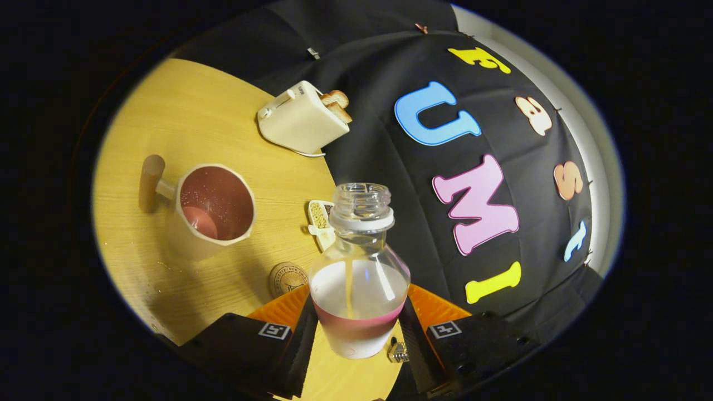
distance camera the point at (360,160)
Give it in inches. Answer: Roughly 27.0 inches.
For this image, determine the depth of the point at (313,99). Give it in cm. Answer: That's 32.3 centimetres.
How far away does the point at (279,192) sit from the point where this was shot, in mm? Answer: It's roughly 364 millimetres from the lens.
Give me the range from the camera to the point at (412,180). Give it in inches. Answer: It's roughly 25.5 inches from the lens.
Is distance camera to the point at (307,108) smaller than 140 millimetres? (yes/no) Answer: No
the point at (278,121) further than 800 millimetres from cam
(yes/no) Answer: No
